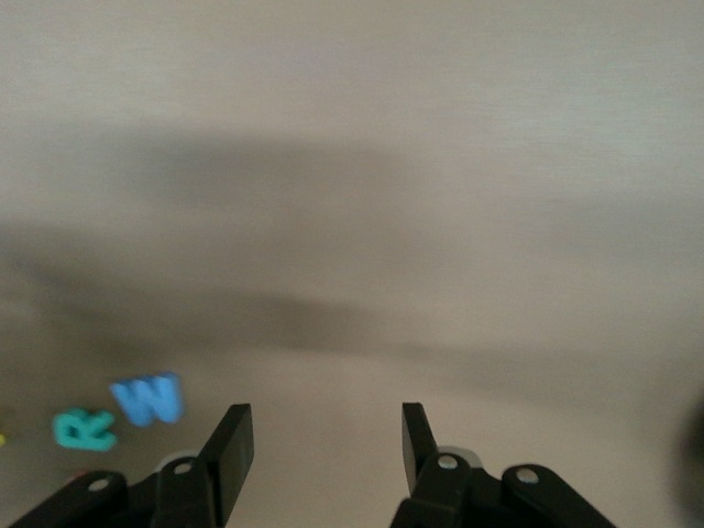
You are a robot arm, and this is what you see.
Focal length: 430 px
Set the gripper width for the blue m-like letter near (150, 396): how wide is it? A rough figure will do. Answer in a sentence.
It's about 38 millimetres across.
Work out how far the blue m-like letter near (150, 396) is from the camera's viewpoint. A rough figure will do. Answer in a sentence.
Its depth is about 261 millimetres.
